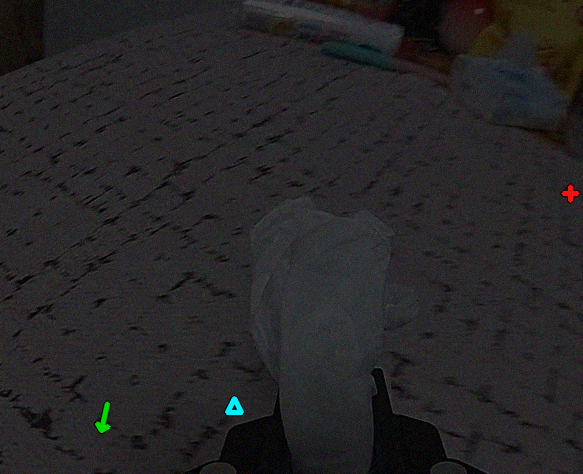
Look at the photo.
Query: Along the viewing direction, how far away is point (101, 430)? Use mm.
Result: 170 mm
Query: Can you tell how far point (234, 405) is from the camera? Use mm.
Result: 191 mm
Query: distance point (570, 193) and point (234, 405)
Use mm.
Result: 407 mm
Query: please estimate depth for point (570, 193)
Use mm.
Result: 426 mm
